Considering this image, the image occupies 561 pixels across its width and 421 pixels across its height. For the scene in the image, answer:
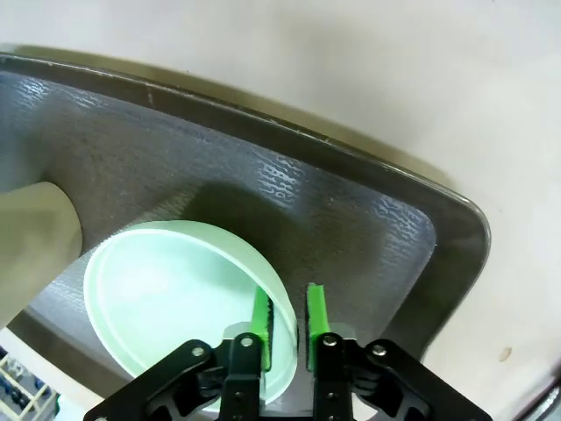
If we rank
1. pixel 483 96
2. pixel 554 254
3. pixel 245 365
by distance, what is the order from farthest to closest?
pixel 554 254, pixel 483 96, pixel 245 365

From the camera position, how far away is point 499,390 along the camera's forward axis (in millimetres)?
199

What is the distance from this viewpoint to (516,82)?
0.12 meters

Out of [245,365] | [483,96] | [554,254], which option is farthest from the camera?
[554,254]

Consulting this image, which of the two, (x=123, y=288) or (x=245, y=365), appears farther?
(x=123, y=288)

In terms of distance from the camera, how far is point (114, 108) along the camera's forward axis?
160mm

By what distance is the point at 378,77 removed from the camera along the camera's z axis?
13.8 cm

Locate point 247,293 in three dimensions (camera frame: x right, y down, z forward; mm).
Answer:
(-20, 40, 166)

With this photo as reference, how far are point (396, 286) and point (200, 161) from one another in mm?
130

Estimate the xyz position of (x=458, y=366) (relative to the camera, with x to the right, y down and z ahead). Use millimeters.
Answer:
(129, 110, 193)

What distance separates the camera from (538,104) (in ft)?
0.41

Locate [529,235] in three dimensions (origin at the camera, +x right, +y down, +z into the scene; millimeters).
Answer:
(147, 11, 151)

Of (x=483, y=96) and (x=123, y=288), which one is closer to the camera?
(x=483, y=96)

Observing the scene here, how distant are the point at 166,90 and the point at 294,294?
0.428ft

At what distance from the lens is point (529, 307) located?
167 millimetres

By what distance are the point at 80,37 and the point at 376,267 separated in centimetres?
23.1

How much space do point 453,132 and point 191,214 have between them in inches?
5.82

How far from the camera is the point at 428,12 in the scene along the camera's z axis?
121 millimetres

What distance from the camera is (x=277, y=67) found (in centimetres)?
14.4

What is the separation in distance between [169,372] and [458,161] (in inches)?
6.21

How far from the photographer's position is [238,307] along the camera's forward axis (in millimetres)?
168

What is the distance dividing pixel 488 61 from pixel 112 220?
0.782 feet
